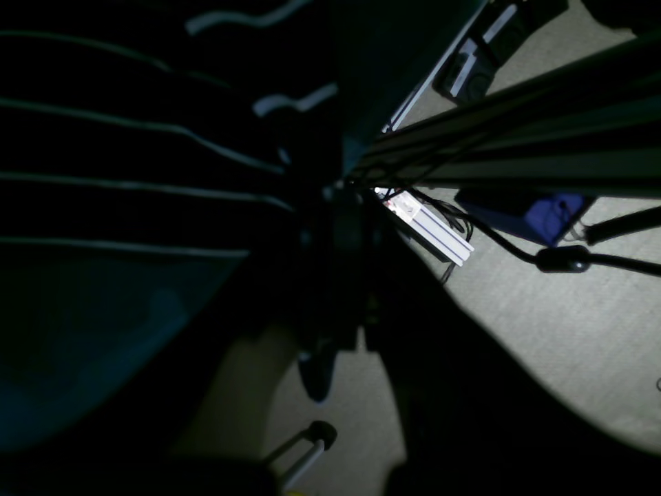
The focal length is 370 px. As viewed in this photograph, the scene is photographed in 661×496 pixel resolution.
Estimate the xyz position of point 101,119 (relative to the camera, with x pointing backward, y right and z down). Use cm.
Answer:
(-16.2, -9.7, -5.5)

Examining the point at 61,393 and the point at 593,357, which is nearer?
the point at 61,393

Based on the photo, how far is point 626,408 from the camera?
1.046 metres

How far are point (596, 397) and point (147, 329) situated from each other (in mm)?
1256

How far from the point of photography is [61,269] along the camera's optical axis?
177 mm

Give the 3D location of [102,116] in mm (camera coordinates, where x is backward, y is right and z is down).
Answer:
(-162, -97, -56)

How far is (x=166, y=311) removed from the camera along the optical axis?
0.606 feet

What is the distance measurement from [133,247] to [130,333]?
0.140 feet

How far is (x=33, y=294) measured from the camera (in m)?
0.178

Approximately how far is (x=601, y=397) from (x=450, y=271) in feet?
1.999

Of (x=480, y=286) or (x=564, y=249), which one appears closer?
(x=564, y=249)

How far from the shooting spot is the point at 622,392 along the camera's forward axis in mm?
1036

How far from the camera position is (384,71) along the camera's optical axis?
0.180 metres

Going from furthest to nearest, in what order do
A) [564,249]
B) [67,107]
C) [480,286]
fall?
[480,286] → [564,249] → [67,107]

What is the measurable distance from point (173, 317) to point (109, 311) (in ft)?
0.098

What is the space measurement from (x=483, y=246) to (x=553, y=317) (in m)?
0.290

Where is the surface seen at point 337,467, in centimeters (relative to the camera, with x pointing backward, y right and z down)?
(-107.6, 2.2, 63.7)

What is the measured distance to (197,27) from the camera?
0.160 metres

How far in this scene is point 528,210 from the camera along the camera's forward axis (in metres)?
0.288

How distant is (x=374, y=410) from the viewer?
107.6 cm

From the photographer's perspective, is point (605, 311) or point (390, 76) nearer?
point (390, 76)

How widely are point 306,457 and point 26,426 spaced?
953 millimetres

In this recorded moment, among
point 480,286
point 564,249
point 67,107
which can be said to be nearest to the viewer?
point 67,107
